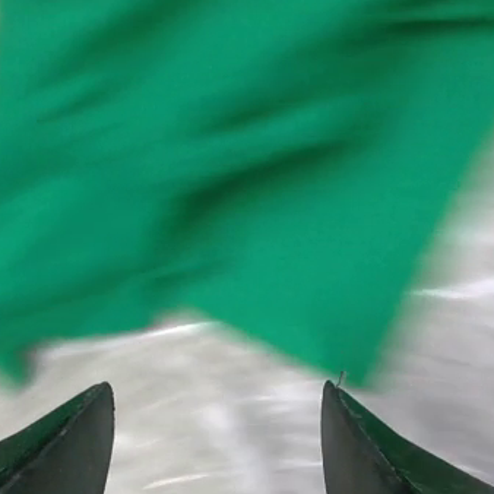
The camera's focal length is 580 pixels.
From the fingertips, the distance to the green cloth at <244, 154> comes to 12 cm.
